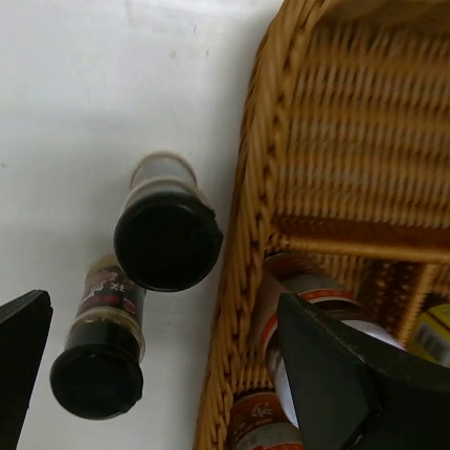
How wide is the black cap seen at x=166, y=234, for grasping purposes (cm)? Reply in plain English.
=> For the black cap seen at x=166, y=234, the width is 4.0 centimeters.
Order the basket seen at x=378, y=161 and the black cap seen at x=166, y=234 by distance to the camera: which is closest? Reply in plain English.
=> The nearer to the camera, of the basket seen at x=378, y=161 and the black cap seen at x=166, y=234, is the black cap.
